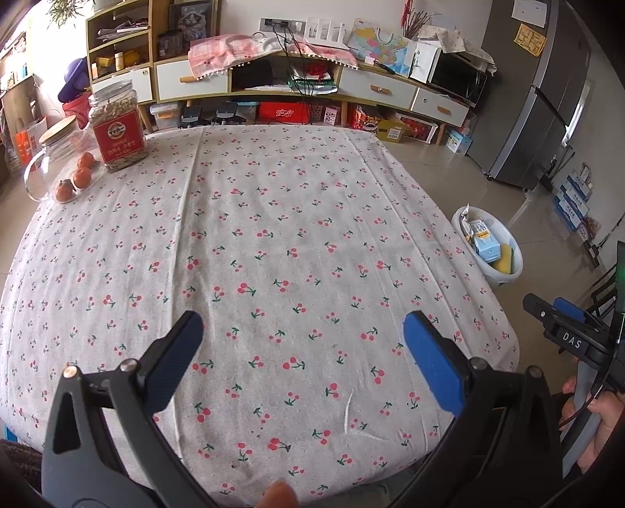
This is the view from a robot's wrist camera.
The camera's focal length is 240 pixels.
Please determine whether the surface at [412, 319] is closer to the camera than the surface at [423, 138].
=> yes
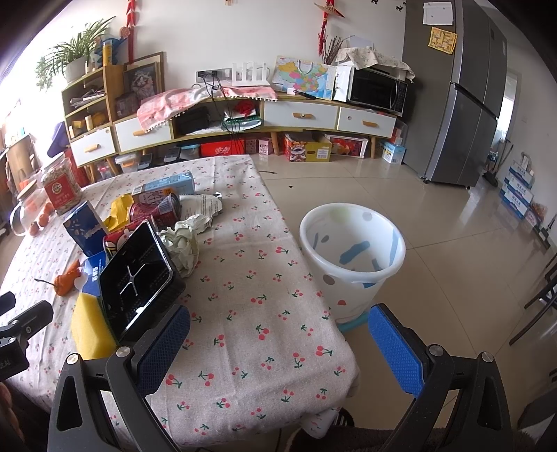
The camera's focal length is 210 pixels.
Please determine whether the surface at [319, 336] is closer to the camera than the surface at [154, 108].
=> yes
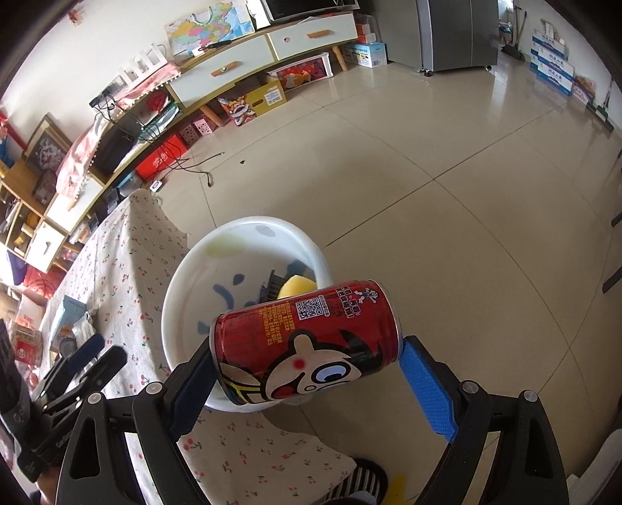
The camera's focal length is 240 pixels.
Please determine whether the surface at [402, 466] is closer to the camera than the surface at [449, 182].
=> yes
